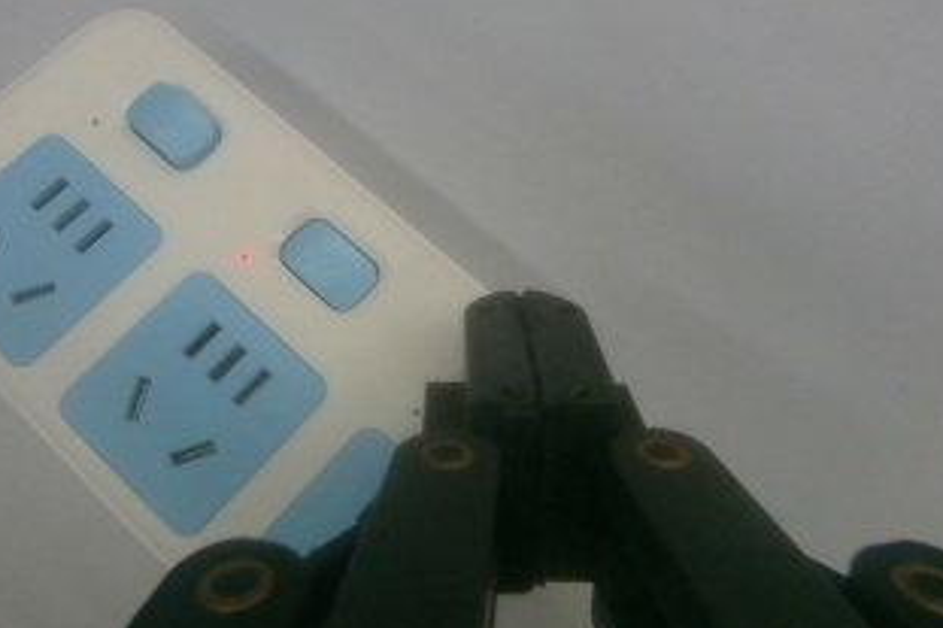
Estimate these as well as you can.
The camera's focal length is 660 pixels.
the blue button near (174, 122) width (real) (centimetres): 1.2
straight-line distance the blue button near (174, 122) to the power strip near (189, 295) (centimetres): 3.5
